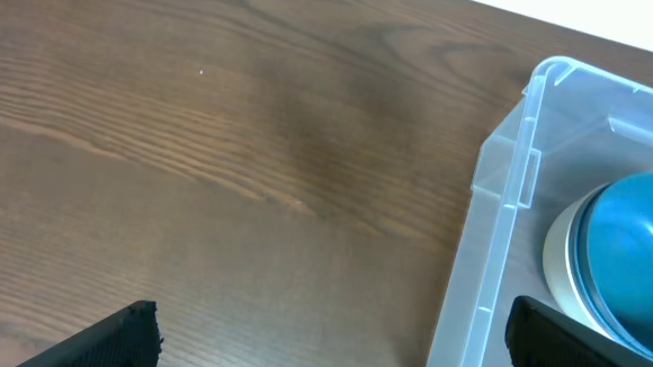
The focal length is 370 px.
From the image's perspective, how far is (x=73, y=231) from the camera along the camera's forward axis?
0.372 meters

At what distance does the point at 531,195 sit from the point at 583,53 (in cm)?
23.5

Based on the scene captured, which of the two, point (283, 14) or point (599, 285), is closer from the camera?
point (599, 285)

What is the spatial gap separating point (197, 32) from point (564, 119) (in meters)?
0.430

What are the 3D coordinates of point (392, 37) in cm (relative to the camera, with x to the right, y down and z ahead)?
(8.5, -18.9, 47.7)

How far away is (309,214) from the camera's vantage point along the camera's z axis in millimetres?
399

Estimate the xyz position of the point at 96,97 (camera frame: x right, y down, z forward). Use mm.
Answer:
(-264, -99, 417)

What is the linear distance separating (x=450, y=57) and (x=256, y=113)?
26.1cm

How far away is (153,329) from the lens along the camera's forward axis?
0.302 ft

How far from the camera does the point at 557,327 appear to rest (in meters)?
0.075

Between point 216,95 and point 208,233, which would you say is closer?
point 208,233

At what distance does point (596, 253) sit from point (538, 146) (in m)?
0.131

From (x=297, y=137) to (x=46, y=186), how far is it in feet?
0.893

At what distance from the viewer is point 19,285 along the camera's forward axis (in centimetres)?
35.2

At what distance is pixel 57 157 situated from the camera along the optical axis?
1.288ft

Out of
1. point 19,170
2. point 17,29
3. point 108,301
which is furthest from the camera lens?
point 17,29

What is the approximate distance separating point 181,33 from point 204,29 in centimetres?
2.8

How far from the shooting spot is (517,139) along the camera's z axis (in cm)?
29.6

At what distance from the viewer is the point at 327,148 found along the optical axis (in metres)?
0.423

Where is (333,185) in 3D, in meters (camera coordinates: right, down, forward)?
(0.008, 0.002, 0.411)

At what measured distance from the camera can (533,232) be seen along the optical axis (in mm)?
409

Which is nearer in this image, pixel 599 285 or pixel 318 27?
pixel 599 285

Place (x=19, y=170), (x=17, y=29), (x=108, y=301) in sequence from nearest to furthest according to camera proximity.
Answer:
(x=108, y=301)
(x=19, y=170)
(x=17, y=29)
